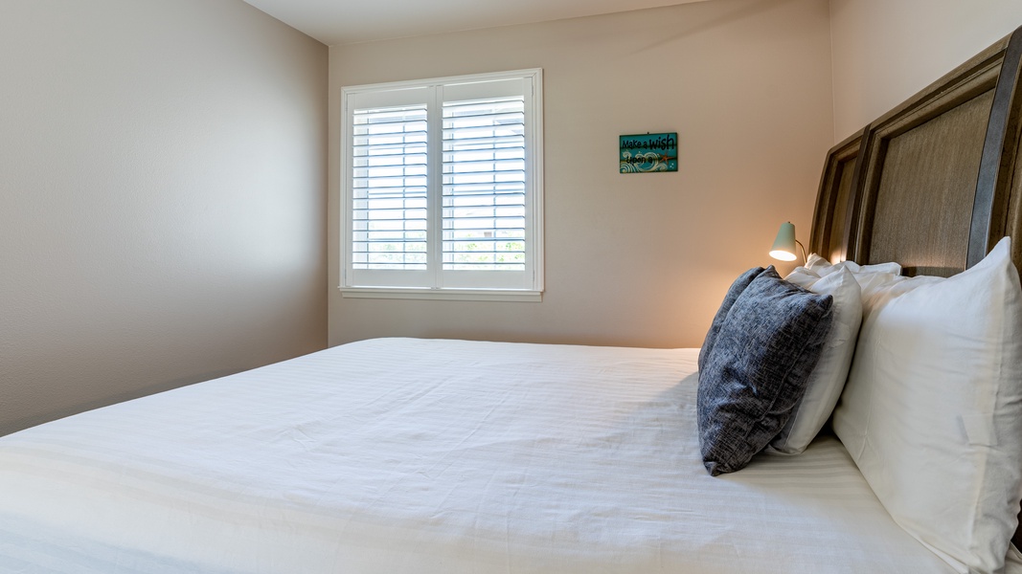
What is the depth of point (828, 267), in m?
1.665
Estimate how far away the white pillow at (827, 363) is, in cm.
100.5
